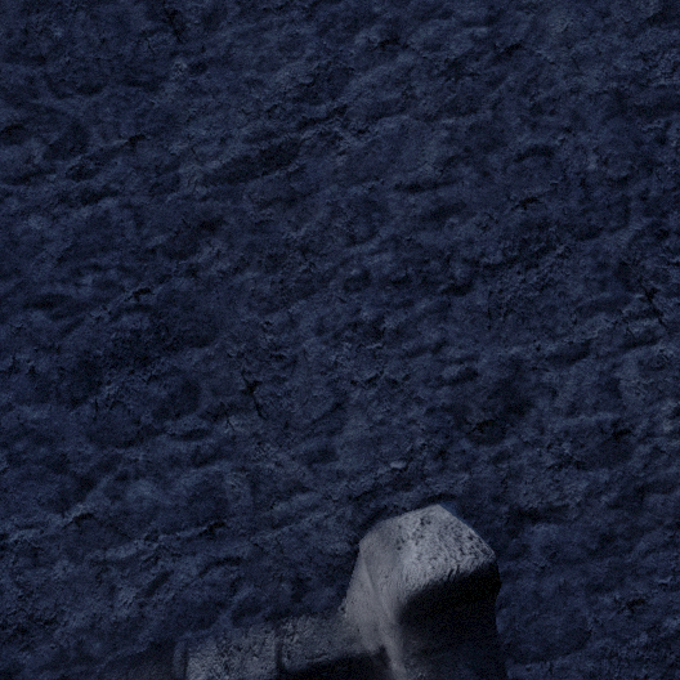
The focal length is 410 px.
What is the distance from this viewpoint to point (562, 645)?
1895 mm

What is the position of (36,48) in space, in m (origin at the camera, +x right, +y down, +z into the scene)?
(-1.52, -1.46, 1.99)

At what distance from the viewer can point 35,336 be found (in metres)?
1.90

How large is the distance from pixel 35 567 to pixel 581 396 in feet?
8.51

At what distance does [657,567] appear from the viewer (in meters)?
1.91

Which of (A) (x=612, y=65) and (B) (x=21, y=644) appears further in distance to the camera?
(A) (x=612, y=65)

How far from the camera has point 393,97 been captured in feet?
6.56

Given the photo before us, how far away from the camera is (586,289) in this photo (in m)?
1.95

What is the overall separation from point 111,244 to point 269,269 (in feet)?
2.57

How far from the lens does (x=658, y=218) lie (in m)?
1.97

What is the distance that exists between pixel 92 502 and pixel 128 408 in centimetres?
45

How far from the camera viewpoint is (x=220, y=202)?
197 cm

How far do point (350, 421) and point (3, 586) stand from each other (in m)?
1.71

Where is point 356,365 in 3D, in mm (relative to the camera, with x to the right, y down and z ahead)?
(72, 115, 1934)

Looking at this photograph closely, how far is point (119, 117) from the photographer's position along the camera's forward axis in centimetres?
199

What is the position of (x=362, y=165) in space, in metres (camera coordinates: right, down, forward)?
(0.11, -0.85, 1.98)

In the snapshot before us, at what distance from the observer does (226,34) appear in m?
2.02

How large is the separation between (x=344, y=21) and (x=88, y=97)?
133 centimetres

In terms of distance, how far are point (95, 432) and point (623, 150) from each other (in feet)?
9.29
